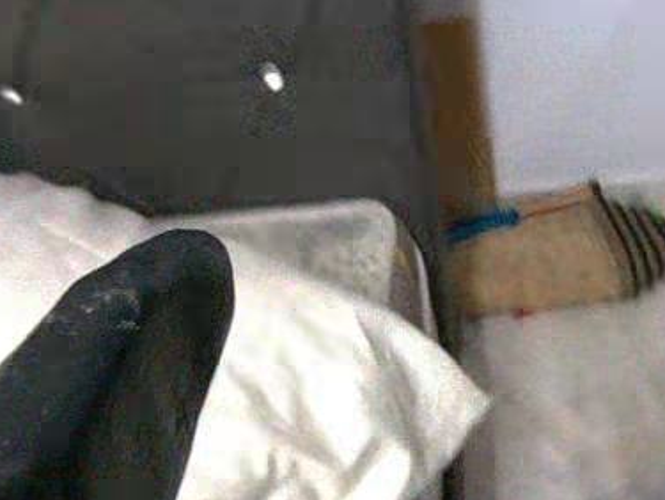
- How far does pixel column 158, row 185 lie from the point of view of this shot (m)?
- Around 0.811 m.
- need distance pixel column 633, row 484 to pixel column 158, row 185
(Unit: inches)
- ~26.1 in
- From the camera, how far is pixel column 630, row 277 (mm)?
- Roughly 1058 mm.
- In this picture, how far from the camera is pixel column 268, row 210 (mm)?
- Somewhere near 800 mm.
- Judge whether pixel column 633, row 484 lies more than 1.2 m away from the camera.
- No
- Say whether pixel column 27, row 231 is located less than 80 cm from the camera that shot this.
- Yes
